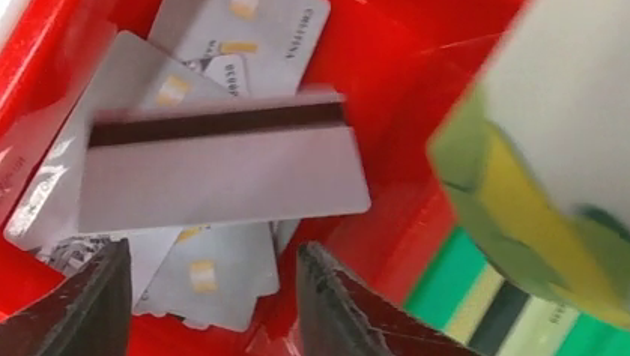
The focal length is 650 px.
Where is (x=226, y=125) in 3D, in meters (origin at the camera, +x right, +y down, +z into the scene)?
(-0.029, -0.017, 0.207)

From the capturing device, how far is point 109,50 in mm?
211

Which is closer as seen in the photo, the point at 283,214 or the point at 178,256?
the point at 283,214

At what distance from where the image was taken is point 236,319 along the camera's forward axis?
230 millimetres

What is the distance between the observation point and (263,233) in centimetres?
22.7

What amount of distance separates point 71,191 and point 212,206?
0.187 feet

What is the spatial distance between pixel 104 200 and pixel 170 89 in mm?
46

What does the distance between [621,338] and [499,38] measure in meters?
0.130

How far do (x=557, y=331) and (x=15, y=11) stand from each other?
22.1cm

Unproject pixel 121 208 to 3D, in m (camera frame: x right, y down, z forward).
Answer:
(-0.060, 0.009, 0.194)

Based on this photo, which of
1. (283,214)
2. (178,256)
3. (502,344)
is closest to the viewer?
(283,214)

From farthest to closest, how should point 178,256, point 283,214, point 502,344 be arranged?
point 502,344 > point 178,256 > point 283,214

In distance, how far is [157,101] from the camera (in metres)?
0.216

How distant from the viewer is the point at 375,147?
0.234 m

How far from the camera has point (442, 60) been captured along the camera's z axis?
221mm

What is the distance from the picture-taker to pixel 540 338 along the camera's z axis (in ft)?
0.854

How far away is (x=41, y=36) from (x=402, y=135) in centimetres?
11.9

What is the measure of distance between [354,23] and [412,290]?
10.1cm

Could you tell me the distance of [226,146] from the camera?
0.204m

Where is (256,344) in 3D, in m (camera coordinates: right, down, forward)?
(-0.021, 0.057, 0.223)

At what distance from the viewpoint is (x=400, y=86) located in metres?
0.235

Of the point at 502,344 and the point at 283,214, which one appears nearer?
the point at 283,214

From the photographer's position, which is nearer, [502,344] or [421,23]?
[421,23]
